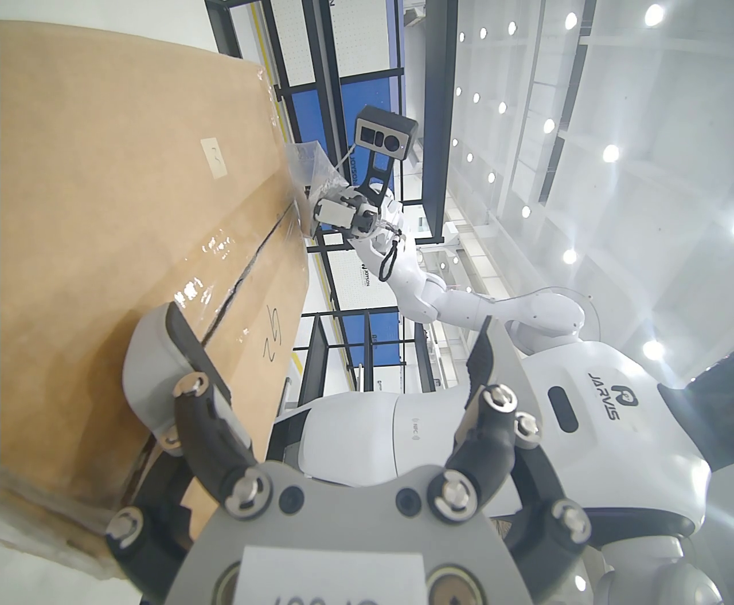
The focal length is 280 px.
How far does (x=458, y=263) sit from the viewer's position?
5.463m

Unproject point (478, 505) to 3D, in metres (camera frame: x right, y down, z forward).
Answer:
(0.027, 0.042, 0.057)

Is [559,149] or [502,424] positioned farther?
[559,149]

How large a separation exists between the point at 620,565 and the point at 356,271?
3479 millimetres

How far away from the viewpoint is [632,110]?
323.0 cm

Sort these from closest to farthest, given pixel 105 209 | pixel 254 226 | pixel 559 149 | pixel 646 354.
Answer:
pixel 105 209 < pixel 254 226 < pixel 646 354 < pixel 559 149

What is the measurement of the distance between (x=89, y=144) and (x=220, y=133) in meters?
0.103

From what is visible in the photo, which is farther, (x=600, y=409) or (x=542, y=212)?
(x=542, y=212)

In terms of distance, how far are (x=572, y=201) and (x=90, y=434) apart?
564.8cm

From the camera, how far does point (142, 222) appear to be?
10.1cm

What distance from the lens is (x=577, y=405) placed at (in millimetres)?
366

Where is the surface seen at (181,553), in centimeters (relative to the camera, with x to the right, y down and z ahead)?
(-4.2, 6.1, 6.3)

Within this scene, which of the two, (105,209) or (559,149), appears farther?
(559,149)

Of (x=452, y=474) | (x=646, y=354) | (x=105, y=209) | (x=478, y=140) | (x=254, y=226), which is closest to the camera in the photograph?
(x=452, y=474)

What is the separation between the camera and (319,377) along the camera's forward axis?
1676 millimetres

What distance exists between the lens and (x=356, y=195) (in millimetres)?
322

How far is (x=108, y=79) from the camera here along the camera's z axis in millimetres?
86

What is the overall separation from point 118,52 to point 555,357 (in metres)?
0.572

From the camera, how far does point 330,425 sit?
54.3 cm

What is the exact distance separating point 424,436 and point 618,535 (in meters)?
0.277

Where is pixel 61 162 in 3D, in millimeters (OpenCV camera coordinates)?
(-83, -42, 71)

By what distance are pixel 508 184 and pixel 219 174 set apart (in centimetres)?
601.0

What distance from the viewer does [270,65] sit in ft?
7.455
